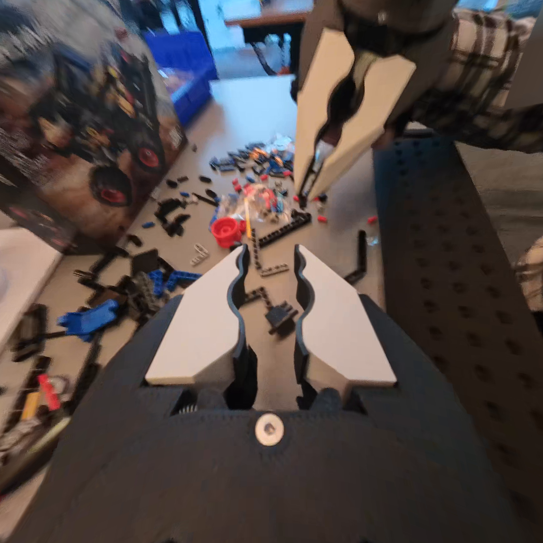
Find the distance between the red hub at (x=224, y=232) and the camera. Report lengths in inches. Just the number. 10.4
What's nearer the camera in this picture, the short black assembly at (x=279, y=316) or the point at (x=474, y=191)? short black assembly at (x=279, y=316)
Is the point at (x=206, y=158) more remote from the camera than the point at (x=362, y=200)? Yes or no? yes
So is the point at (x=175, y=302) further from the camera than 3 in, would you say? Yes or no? yes
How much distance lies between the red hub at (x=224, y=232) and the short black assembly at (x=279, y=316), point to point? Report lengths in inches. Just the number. 4.8
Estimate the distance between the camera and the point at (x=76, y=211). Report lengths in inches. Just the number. 9.5
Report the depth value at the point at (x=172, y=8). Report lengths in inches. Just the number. 92.6
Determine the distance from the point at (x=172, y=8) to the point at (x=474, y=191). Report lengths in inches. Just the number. 141.6
